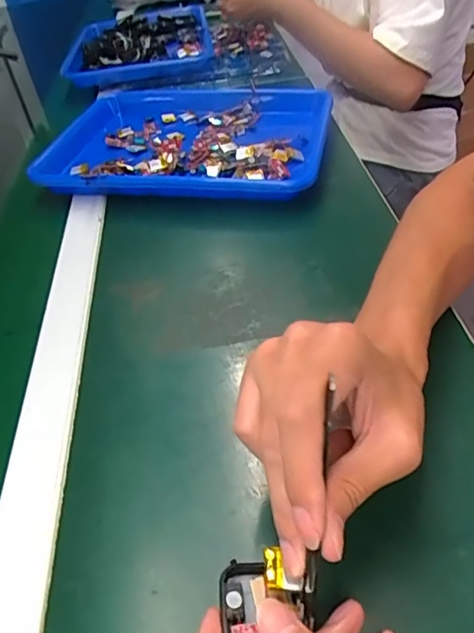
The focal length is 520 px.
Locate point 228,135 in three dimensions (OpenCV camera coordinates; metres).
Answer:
(-0.010, -0.229, 0.650)

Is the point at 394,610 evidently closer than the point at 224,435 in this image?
Yes

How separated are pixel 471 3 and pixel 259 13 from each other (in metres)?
0.33

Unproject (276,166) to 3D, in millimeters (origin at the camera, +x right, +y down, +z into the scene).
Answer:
(44, -166, 570)

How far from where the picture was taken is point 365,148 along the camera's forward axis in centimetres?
90.0

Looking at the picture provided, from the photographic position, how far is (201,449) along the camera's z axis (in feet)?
1.14

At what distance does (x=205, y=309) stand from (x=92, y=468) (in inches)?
6.26

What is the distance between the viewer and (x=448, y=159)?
936mm

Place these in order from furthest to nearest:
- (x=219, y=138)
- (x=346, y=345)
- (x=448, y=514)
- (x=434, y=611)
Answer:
(x=219, y=138), (x=448, y=514), (x=434, y=611), (x=346, y=345)

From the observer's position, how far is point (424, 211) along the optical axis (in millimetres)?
417

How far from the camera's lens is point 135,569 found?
29.0cm

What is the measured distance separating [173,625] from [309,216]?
1.292 feet

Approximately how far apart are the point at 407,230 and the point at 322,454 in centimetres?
24.9

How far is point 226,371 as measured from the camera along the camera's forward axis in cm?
39.3

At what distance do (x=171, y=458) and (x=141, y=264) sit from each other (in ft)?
0.70

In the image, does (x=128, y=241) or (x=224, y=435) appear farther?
(x=128, y=241)

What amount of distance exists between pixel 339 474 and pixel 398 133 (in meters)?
0.81

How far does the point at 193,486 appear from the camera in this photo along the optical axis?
1.069ft

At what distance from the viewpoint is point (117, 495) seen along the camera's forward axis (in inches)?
12.74

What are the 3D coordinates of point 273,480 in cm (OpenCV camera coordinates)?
(1.6, 7.2, 22.9)

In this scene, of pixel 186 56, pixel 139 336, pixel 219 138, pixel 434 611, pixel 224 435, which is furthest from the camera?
pixel 186 56

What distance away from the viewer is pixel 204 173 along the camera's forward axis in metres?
0.57

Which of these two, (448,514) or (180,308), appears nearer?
(448,514)
